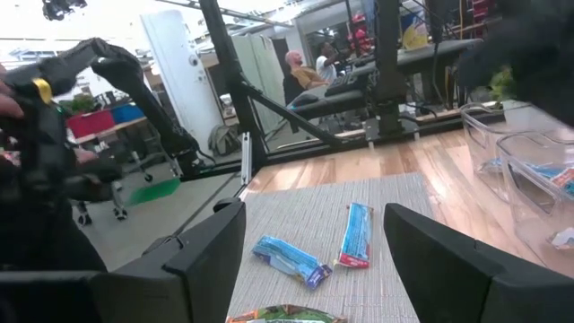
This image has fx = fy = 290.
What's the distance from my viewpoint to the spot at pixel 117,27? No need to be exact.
Estimated at 359 centimeters.
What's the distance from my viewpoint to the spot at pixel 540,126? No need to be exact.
Estimated at 51 centimeters.
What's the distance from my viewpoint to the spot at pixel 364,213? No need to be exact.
Estimated at 42 centimeters.
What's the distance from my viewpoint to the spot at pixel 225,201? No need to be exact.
Estimated at 65 centimeters.
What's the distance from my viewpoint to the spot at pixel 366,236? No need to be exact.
Estimated at 39 centimeters.
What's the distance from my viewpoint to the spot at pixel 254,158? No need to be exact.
Estimated at 81 centimeters.
